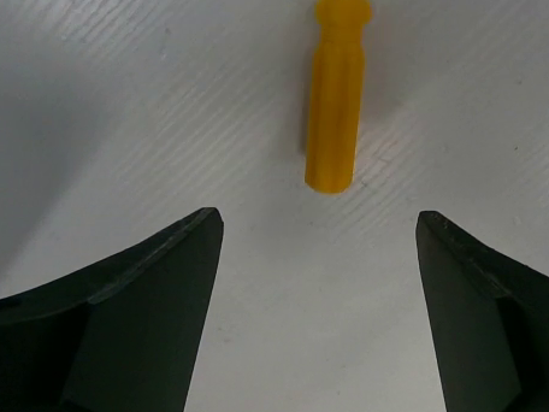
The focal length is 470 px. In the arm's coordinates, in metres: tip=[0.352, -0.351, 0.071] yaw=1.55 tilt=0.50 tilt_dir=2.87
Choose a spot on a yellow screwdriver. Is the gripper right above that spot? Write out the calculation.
Yellow screwdriver: at (335, 99)
Going straight down, the gripper lands at: (311, 184)
Gap right in the picture ≈ 0.008 m
Gap up in the picture ≈ 0.033 m
Picture right, in the arm's axes = (cos(yaw), sin(yaw)) = (cos(1.55), sin(1.55)) = (0.021, 1.000)
Picture up, in the arm's axes = (-sin(yaw), cos(yaw)) = (-1.000, 0.021)
Move = gap right · picture right + gap up · picture up = 0.008 · (0.021, 1.000) + 0.033 · (-1.000, 0.021) = (-0.033, 0.009) m
Target = tip + move = (0.352, -0.351) + (-0.033, 0.009) = (0.319, -0.342) m
Distance to move = √((-0.033)² + 0.009²) = 0.034 m
Lined up (within 0.02 m)? 0.034 ≥ 0.02, so no
